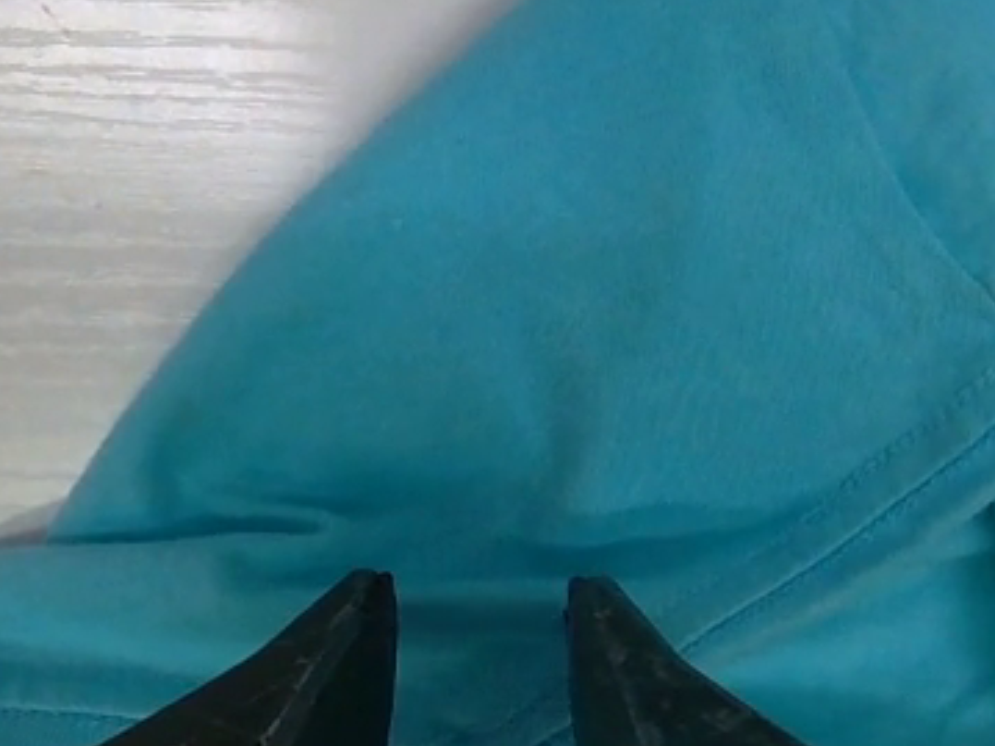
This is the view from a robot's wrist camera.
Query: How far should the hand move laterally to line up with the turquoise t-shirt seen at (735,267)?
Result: Right: 3.7 centimetres.
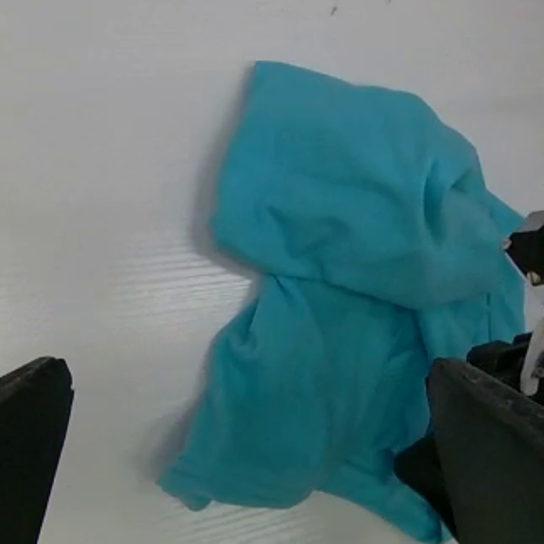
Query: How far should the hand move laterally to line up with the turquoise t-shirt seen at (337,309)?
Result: Right: 4.4 centimetres.
